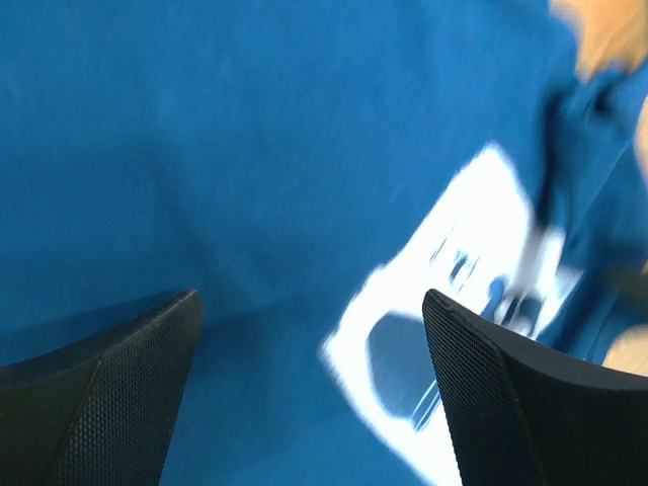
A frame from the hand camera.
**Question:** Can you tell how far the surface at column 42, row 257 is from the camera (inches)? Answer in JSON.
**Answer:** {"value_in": 4.9}

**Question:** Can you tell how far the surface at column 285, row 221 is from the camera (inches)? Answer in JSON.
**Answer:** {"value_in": 6.7}

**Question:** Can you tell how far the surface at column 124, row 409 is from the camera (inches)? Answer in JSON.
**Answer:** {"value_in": 3.6}

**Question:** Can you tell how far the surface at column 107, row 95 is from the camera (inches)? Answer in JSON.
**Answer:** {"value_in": 5.2}

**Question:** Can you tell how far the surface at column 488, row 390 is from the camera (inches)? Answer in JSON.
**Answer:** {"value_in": 3.5}

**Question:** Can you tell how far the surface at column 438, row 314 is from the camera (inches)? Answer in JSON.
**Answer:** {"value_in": 5.0}

